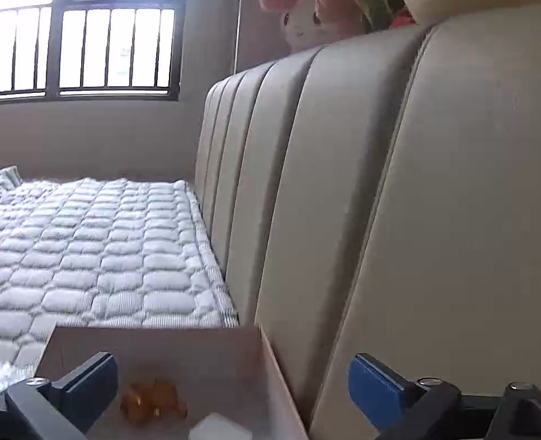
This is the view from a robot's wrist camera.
Judge whether the plush toy near 307,16 lies more than 80 centimeters away from the camera. yes
Compute the depth of the surface at 124,72 in camera coordinates. Tell me briefly. It's 195.2 centimeters away.
Range to the beige headboard near 448,218? Tell me briefly. About 16.5 centimeters from the camera.
Which is the closer of the two, the surface at 433,191 or the surface at 186,85? Tell me briefly. Pretty sure it's the surface at 433,191.
the surface at 33,165 vs the surface at 356,91, which is further away
Tell me briefly. That would be the surface at 33,165.
If I'm looking through this camera, how far away is the surface at 61,66? Tell me briefly. It's roughly 184.9 centimeters from the lens.
please estimate depth for the surface at 213,169
Tell me briefly. 85.5 centimeters, roughly.
Please compute the straight-line distance between the plush toy near 307,16 and the beige headboard near 448,218. Tell me briefly. Straight line: 103.6 centimeters.
